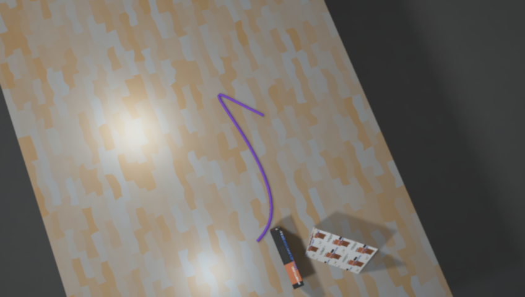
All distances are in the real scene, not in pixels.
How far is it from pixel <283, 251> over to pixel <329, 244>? 10.2 centimeters.
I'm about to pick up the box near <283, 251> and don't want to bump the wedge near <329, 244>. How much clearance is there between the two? 2.6 centimeters.
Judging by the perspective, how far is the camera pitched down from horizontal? 82 degrees.
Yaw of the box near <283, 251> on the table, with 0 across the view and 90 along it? 67 degrees.
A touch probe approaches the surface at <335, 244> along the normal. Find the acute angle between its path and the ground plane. 33 degrees.
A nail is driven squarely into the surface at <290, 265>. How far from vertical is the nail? 0 degrees.
